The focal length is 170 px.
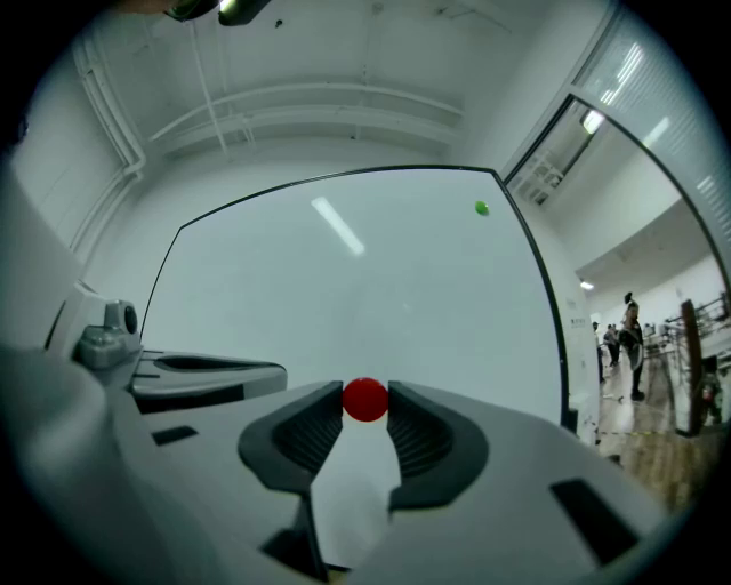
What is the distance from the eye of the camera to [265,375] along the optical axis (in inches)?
3.91

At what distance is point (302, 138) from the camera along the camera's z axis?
1.41 m

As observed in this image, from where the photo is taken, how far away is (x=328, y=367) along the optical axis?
0.24 metres

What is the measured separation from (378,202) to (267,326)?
325 mm

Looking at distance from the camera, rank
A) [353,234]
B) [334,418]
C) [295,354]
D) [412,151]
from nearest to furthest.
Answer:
[334,418], [295,354], [353,234], [412,151]

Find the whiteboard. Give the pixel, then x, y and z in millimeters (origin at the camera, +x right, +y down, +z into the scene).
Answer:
[342,298], at (-39, 8, 273)

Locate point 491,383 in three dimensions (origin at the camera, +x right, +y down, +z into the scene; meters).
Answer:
(0.175, 0.125, 0.194)

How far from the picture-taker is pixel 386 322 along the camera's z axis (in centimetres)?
24.9

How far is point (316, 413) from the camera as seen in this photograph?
0.07 meters

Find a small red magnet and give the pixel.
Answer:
(367, 400)

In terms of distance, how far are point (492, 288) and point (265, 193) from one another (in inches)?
24.21

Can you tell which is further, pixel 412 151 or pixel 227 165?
pixel 412 151

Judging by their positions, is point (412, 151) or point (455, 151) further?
point (412, 151)

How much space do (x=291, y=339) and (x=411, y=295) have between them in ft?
0.66

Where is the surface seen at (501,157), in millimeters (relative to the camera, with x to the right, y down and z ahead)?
(954, -966, 830)

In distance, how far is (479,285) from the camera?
0.809 feet

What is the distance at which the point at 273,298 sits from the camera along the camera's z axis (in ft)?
0.96

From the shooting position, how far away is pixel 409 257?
28.1 cm

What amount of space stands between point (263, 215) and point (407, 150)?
1.94 m
